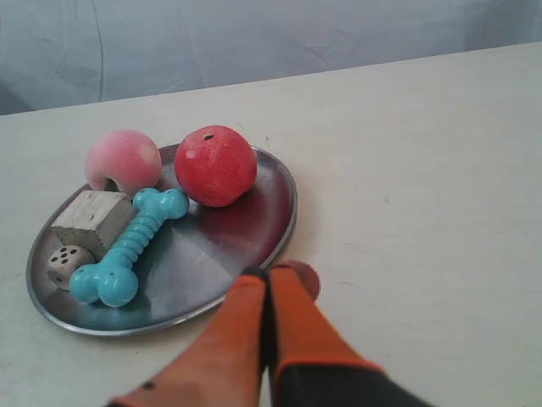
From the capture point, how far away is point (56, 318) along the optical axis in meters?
0.334

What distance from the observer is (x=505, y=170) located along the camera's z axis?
40.3 centimetres

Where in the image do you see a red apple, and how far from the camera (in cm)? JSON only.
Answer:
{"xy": [216, 165], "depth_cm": 38.8}

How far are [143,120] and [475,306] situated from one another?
520 millimetres

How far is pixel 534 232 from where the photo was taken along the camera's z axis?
1.106 feet

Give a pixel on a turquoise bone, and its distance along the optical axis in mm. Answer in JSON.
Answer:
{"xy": [127, 248], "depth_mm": 372}

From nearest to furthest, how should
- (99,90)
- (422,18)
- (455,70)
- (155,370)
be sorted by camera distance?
1. (155,370)
2. (455,70)
3. (422,18)
4. (99,90)

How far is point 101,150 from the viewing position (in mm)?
434

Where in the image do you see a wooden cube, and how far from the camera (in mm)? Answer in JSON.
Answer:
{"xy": [91, 220], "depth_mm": 370}

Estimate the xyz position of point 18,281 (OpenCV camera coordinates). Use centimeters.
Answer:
(-23.9, 9.1, 40.0)

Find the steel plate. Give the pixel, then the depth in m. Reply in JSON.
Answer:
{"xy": [203, 263], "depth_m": 0.372}

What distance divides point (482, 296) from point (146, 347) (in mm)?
248

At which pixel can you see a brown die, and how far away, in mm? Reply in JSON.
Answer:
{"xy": [69, 264], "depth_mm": 361}

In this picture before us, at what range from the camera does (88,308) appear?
35.0cm

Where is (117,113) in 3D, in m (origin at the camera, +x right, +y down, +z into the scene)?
(-0.250, -0.119, 0.687)

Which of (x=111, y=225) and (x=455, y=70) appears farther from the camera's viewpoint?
(x=455, y=70)

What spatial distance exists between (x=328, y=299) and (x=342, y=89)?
0.370m

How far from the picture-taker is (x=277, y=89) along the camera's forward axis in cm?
64.7

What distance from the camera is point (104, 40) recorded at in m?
0.808

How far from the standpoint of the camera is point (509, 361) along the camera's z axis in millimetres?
261

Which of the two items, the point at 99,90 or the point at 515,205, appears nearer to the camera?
the point at 515,205

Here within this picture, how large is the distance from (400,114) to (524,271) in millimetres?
262
